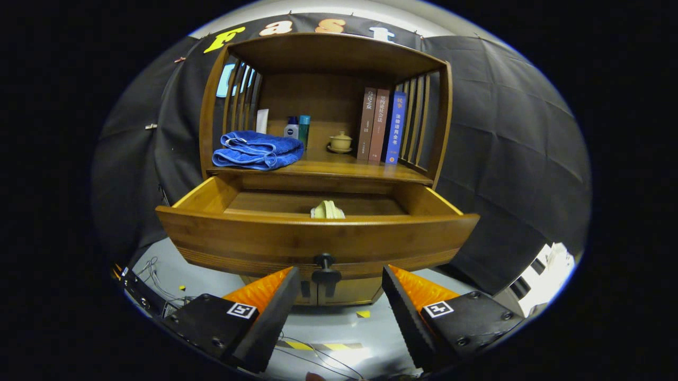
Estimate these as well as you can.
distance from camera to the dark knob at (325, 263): 19 centimeters
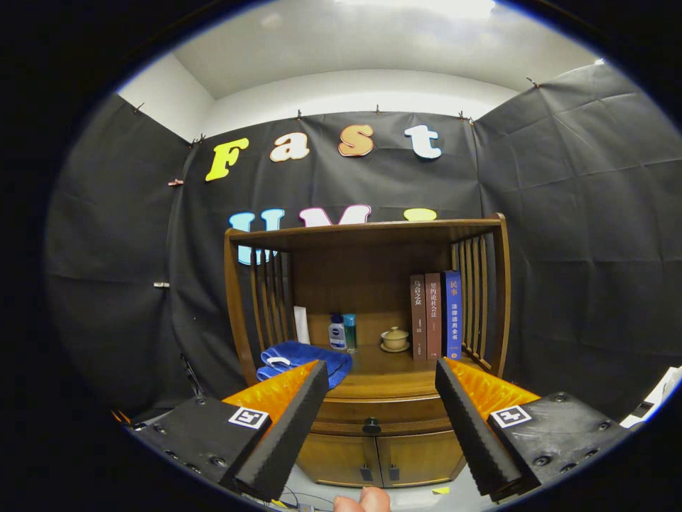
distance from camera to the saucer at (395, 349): 61 centimeters
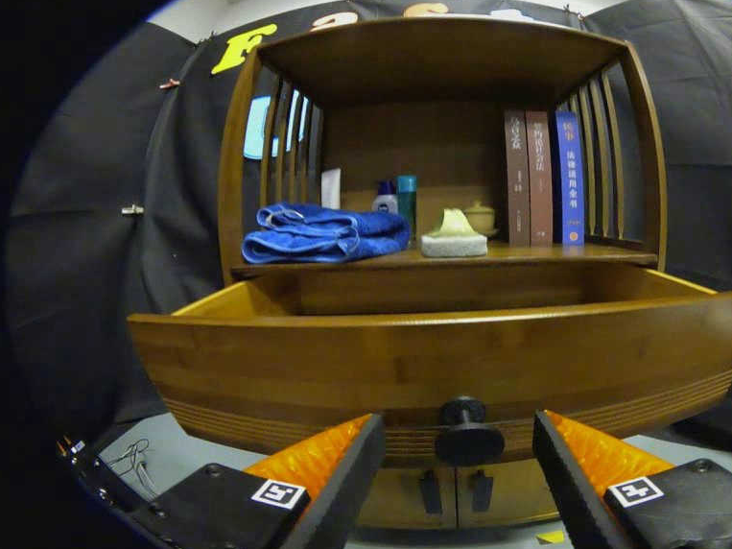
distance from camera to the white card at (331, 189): 60 centimeters
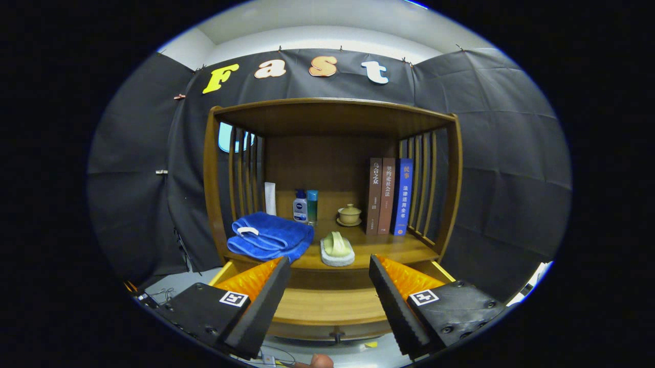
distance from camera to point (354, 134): 57 centimeters
